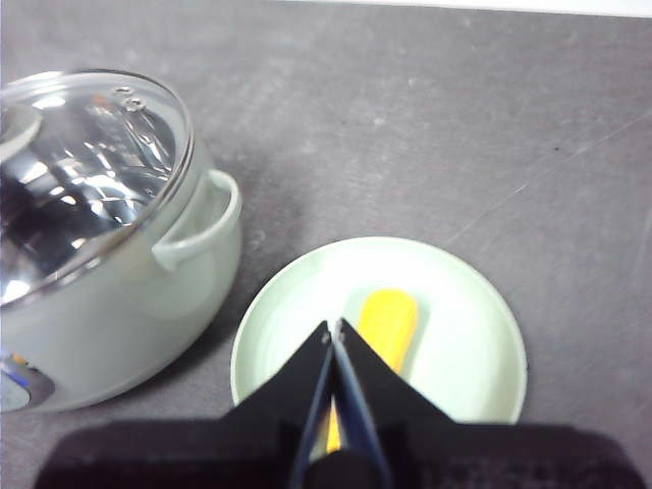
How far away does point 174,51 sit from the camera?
68.6cm

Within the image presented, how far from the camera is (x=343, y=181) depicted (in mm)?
468

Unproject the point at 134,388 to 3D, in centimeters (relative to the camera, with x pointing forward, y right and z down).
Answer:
(34.8, -15.0, 11.0)

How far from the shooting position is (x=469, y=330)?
341mm

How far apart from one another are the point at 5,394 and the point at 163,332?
0.303 ft

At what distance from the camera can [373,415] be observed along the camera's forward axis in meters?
0.081

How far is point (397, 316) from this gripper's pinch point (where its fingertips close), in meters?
0.191

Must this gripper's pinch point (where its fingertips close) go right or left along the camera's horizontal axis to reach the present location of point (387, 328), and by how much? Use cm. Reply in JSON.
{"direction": "right", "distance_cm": 3.6}

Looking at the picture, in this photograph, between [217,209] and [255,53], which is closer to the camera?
[217,209]

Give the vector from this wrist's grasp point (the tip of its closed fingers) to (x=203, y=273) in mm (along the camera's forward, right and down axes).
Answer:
(178, -89, -5)

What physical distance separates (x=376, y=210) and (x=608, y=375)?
0.227 metres

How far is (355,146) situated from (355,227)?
0.118 meters

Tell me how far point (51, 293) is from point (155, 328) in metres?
0.071

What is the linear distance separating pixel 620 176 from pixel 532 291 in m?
0.162

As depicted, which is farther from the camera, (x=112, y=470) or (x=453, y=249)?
(x=453, y=249)

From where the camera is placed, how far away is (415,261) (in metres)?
0.374

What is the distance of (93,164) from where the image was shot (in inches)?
16.38

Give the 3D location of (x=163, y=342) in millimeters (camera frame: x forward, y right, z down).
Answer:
(310, -115, 67)

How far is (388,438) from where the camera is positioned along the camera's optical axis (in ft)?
0.223

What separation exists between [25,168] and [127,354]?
0.211 metres

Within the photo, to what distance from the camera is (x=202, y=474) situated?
5.3 cm

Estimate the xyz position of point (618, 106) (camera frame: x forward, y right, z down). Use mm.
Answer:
(492, 304, -146)

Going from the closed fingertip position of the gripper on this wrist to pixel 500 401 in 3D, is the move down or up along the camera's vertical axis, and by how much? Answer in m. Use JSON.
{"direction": "down", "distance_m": 0.077}

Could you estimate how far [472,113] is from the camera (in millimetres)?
513

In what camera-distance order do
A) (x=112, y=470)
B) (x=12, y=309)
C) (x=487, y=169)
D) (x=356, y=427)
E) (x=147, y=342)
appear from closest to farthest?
(x=112, y=470), (x=356, y=427), (x=12, y=309), (x=147, y=342), (x=487, y=169)

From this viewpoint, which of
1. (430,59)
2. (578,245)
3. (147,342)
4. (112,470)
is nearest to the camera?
(112,470)
